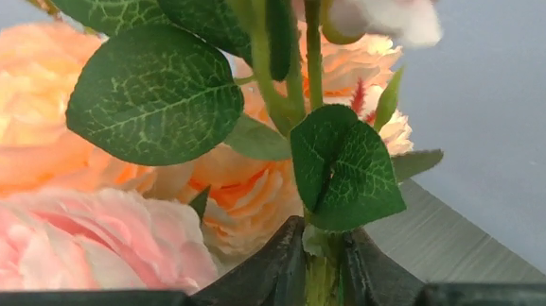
The leaf seen at column 156, row 102 is positioned to the gripper's left.
The side-to-side move that centers the gripper on the peach blossom seen at column 3, row 148 is 9.6cm to the left.
